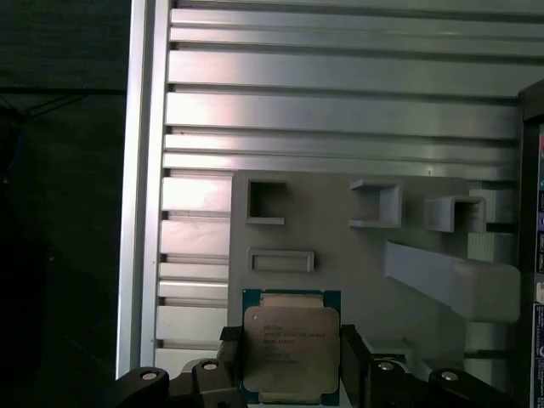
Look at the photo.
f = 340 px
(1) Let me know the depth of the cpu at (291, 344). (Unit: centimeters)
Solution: 14.9
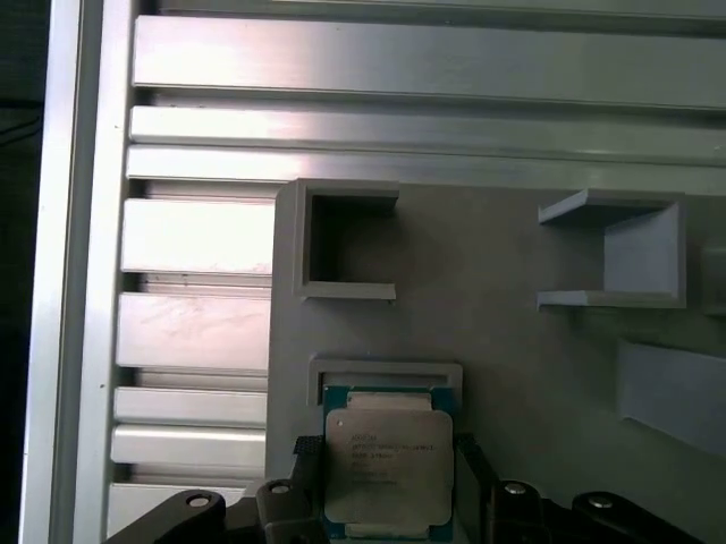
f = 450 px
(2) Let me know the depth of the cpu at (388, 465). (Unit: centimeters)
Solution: 14.8
